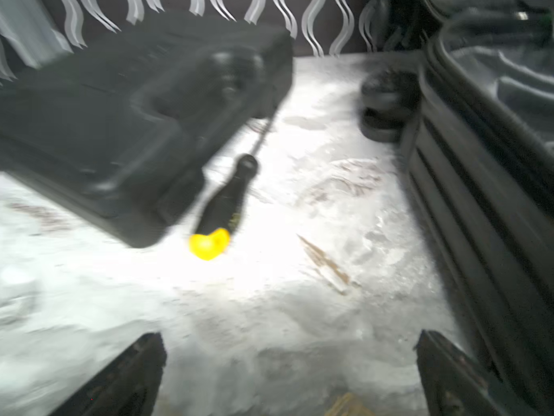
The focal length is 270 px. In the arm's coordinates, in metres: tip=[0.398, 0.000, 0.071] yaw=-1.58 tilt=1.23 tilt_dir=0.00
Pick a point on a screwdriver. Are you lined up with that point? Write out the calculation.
Screwdriver: at (219, 222)
Where the gripper would land if it went straight down: (297, 391)
Gap right in the picture ≈ -0.051 m
Gap up in the picture ≈ 0.085 m
Picture right, in the arm's axes = (cos(yaw), sin(yaw)) = (cos(-1.58), sin(-1.58)) = (-0.009, -1.000)
Picture up, in the arm's axes = (-sin(yaw), cos(yaw)) = (1.000, -0.009)
Move = gap right × picture right + gap up × picture up = -0.051 × (-0.009, -1.000) + 0.085 × (1.000, -0.009) = (0.085, 0.050) m
Target = tip + move = (0.398, 0.000) + (0.085, 0.050) = (0.483, 0.050) m
Distance to move = √(0.085² + 0.050²) = 0.099 m
Lined up (within 0.02 m)? 0.099 ≥ 0.02, so no
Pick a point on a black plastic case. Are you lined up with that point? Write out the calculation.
Black plastic case: at (106, 128)
Where the gripper would land if it went straight down: (297, 391)
Gap right in the picture ≈ -0.120 m
Gap up in the picture ≈ 0.121 m
Picture right, in the arm's axes = (cos(yaw), sin(yaw)) = (cos(-1.58), sin(-1.58)) = (-0.009, -1.000)
Picture up, in the arm's axes = (-sin(yaw), cos(yaw)) = (1.000, -0.009)
Move = gap right × picture right + gap up × picture up = -0.120 × (-0.009, -1.000) + 0.121 × (1.000, -0.009) = (0.122, 0.119) m
Target = tip + move = (0.398, 0.000) + (0.122, 0.119) = (0.520, 0.119) m
Distance to move = √(0.122² + 0.119²) = 0.170 m
Lined up (within 0.02 m)? 0.170 ≥ 0.02, so no
